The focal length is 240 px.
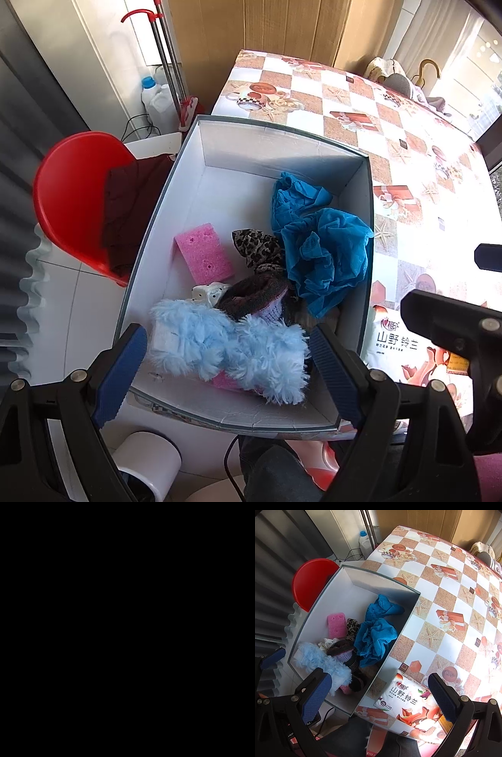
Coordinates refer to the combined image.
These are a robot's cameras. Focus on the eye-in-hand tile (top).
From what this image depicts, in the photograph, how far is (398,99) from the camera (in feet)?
1.39

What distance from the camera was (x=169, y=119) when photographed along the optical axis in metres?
0.87

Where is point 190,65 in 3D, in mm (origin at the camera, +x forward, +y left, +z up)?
(750, 227, 790)

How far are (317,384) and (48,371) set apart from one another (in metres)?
1.14

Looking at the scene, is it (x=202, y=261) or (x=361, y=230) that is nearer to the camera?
(x=361, y=230)

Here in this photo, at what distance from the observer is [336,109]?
38.8 centimetres

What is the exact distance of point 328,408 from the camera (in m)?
0.17

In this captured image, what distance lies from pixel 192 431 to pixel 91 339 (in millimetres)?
531

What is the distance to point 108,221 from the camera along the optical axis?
530 millimetres

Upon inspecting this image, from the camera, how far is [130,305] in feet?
0.58

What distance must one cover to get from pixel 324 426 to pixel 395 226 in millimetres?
298

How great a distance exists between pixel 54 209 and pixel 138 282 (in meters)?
0.38

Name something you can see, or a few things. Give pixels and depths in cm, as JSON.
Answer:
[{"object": "box", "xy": [284, 131], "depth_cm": 23.9}]

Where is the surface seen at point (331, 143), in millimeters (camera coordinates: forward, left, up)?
(236, -92, 120)

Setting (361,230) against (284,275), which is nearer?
(361,230)

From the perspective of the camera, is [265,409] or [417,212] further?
[417,212]

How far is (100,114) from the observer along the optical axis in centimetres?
78.1

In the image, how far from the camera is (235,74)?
40.1cm
